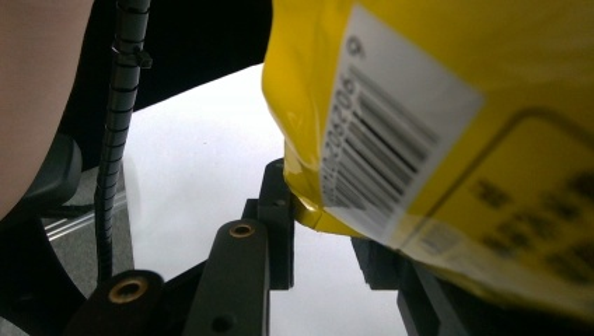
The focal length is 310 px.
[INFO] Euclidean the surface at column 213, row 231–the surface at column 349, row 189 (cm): 20
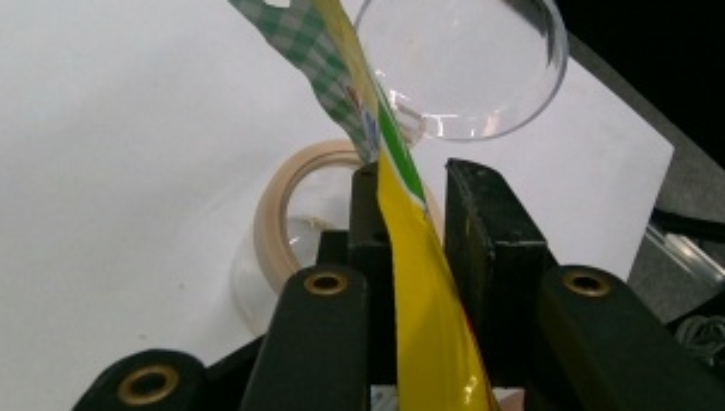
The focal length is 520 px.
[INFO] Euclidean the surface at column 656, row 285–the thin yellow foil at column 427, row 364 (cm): 141
